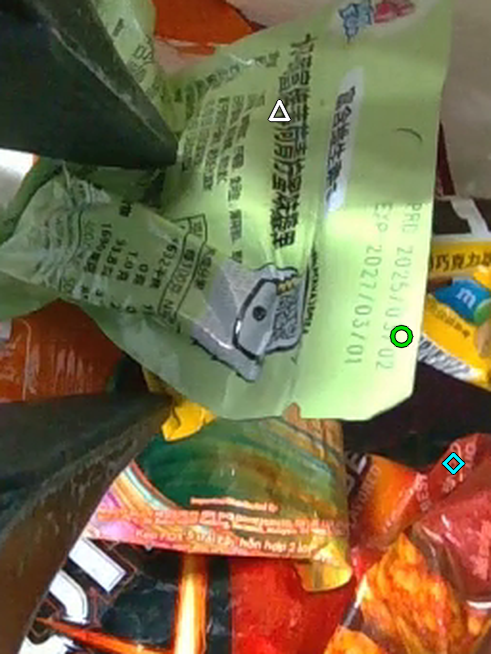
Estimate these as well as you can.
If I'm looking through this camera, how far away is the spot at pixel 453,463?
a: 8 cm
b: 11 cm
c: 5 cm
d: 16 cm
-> d
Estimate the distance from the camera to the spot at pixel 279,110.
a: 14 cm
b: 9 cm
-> a
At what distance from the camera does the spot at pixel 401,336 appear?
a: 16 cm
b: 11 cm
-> b
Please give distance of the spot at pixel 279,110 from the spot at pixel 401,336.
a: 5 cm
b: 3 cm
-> a
